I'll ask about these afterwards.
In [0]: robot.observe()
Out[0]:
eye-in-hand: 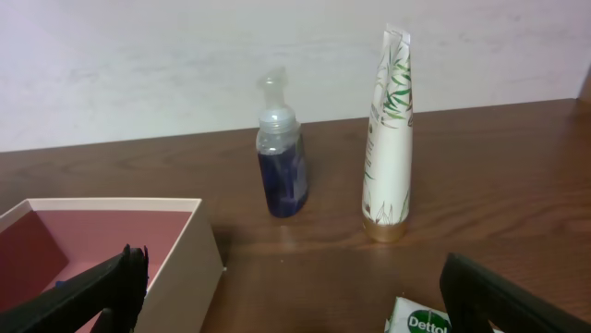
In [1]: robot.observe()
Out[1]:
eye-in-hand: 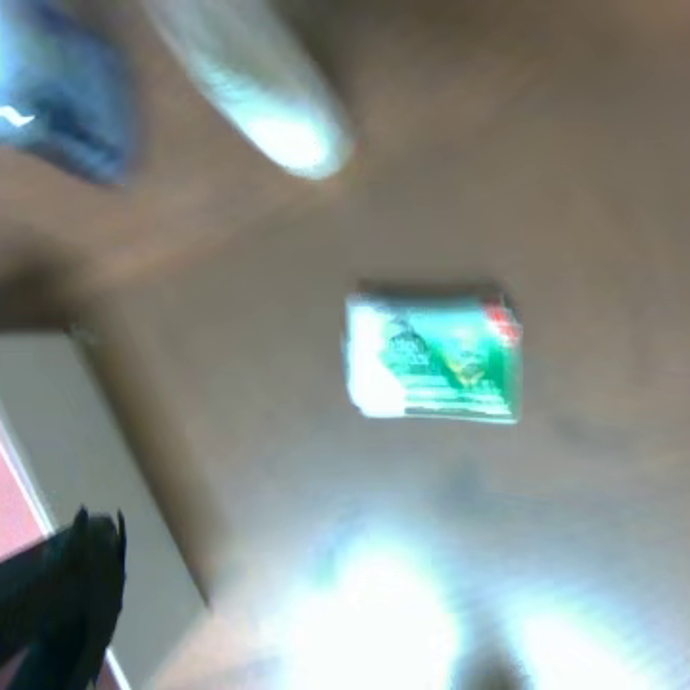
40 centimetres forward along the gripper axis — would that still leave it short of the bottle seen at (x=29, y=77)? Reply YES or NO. NO
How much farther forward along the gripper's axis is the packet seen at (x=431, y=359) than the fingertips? Approximately 22.8 centimetres.
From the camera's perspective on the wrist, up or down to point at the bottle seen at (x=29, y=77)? Move the hand up.
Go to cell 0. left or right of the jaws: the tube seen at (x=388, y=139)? For the tube seen at (x=388, y=139), it's right.
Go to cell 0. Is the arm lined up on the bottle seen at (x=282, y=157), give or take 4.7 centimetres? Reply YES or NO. NO
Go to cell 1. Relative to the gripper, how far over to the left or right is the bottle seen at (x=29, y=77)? 18.3 centimetres left, more or less.
